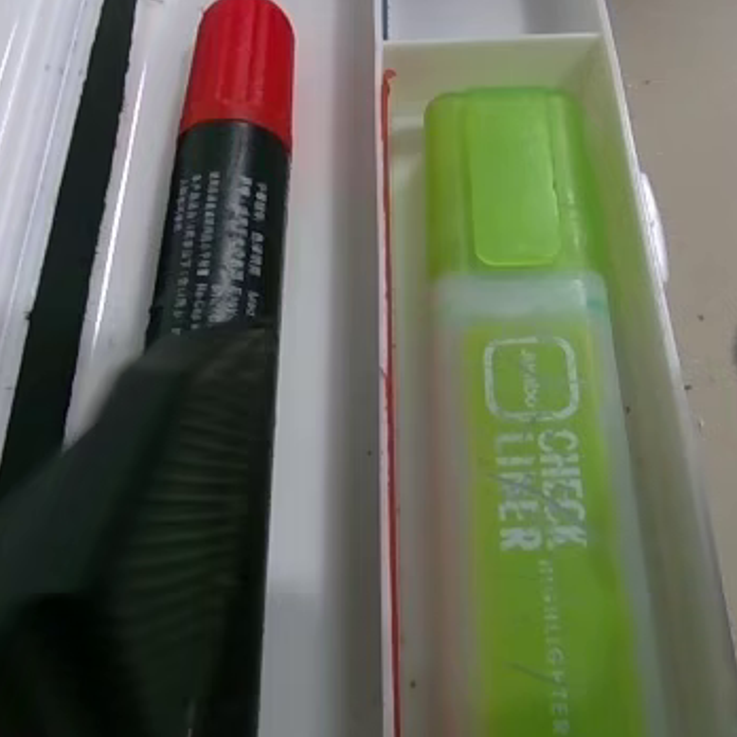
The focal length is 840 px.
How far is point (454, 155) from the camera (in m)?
0.126
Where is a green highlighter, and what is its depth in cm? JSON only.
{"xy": [547, 678], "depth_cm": 9.3}
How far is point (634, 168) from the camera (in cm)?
13.6
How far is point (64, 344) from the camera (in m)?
0.127
